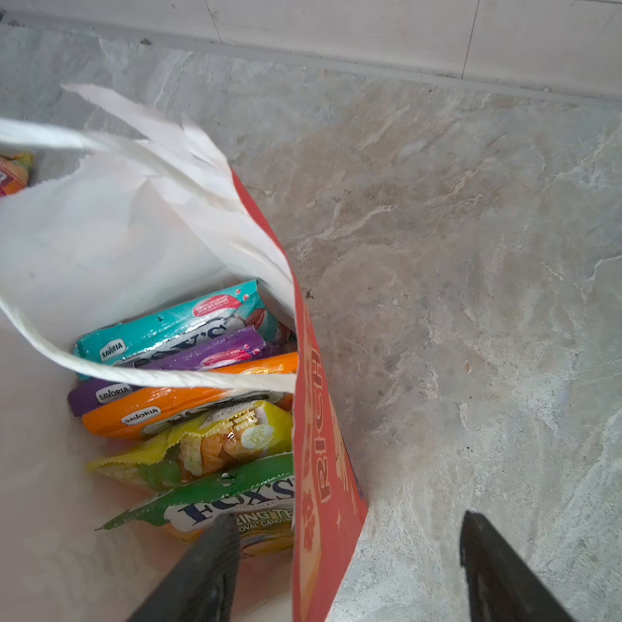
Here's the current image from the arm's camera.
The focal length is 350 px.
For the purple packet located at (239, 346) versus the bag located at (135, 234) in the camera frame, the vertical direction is down.
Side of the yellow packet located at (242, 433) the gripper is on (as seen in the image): right
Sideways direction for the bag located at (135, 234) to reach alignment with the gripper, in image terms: right.
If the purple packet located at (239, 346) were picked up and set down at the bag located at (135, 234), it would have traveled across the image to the left.
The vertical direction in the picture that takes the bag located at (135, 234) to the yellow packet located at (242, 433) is down.
